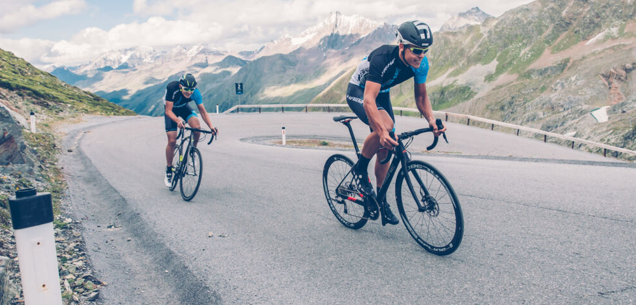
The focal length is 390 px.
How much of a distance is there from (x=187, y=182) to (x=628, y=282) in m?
6.37

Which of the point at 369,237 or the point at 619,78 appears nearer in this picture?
the point at 369,237

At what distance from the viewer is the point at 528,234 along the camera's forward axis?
441 cm

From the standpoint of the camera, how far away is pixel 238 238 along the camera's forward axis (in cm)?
491

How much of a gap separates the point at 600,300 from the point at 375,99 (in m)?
2.63

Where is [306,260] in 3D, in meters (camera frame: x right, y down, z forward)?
(-0.12, 1.15, 4.16)

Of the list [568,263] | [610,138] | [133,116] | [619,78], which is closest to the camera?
[568,263]

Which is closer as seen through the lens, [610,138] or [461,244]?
[461,244]

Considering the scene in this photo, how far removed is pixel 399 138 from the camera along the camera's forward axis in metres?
4.08

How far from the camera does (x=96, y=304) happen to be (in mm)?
3417

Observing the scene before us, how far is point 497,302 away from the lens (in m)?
3.11

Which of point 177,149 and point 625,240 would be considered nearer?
point 625,240

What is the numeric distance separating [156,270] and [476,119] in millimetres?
23592

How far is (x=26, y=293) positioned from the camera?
2.39m

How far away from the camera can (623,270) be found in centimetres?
342

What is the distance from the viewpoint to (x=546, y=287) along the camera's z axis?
3.27 meters

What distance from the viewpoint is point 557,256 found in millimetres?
3817

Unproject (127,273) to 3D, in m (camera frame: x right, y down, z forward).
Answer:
(-2.00, 1.27, 4.08)

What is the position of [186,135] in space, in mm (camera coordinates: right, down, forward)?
(-2787, -360, 8269)

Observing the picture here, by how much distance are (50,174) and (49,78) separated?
67.5 m

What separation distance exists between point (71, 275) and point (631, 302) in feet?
16.1

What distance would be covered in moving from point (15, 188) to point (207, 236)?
393cm

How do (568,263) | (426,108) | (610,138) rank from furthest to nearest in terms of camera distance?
(610,138), (426,108), (568,263)
